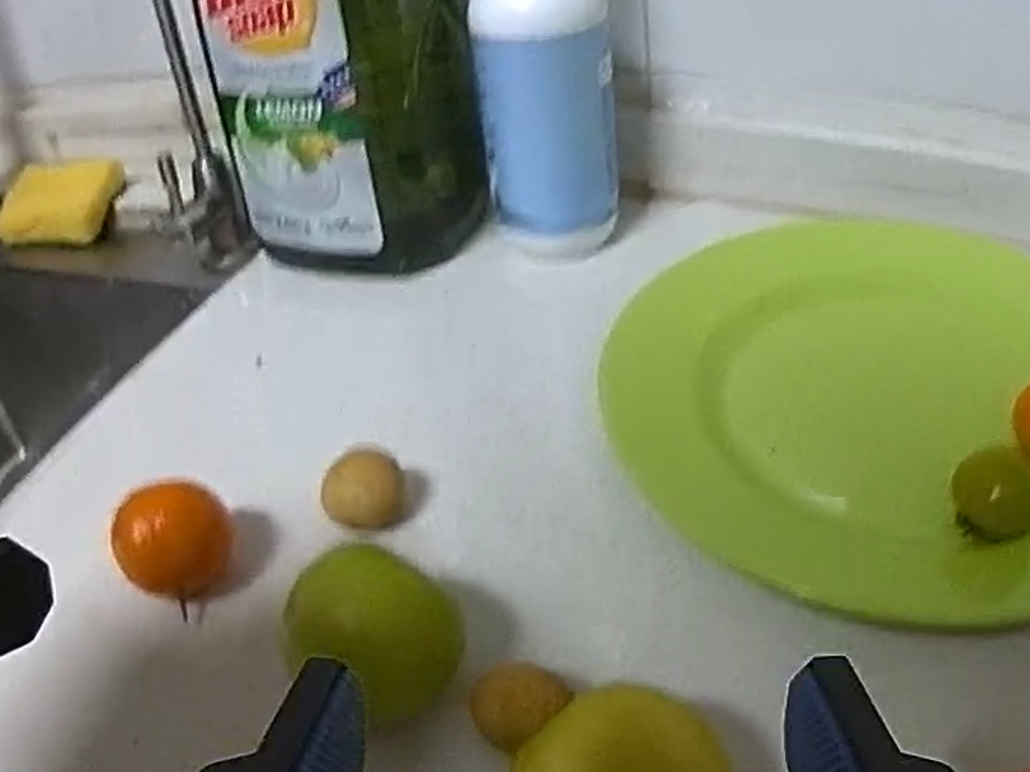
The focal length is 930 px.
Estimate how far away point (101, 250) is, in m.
0.54
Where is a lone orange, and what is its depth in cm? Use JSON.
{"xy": [171, 538], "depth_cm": 26.9}
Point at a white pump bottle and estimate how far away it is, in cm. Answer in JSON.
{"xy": [544, 97], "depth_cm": 37.7}
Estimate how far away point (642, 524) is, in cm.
30.3
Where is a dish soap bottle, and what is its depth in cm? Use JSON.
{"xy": [333, 52], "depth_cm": 35.6}
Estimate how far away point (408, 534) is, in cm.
30.7
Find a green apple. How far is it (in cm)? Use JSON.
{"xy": [375, 633], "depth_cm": 22.6}
